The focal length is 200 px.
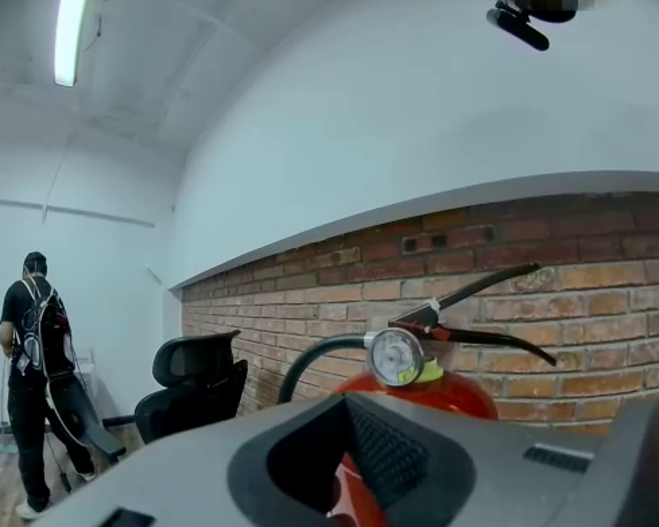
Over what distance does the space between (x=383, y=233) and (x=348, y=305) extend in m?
0.240

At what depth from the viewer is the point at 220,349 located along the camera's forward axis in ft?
1.938

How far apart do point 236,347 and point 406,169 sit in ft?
3.736

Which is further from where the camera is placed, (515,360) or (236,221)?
(236,221)

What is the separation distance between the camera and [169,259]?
1971 millimetres

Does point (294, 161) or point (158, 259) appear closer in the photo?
point (294, 161)

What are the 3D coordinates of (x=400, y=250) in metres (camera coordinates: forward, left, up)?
(0.540, -0.194, 0.040)

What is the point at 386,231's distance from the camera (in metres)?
0.577

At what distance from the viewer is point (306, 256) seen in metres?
0.770

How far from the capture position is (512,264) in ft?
1.175

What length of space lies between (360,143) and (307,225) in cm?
25.7

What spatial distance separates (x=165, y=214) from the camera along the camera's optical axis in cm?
206.4

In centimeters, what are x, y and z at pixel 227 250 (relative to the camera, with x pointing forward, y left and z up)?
(90.3, 47.1, 7.0)

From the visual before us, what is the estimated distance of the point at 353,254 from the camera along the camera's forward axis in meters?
0.637

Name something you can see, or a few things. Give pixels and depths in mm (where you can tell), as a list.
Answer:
- gauge (395, 357): 115 mm
- black chair (190, 383): 489 mm
- brick wall (585, 310)
- person (30, 429)

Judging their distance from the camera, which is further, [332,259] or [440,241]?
[332,259]

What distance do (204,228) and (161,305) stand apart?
4.379 ft

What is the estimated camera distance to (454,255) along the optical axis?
0.447 m
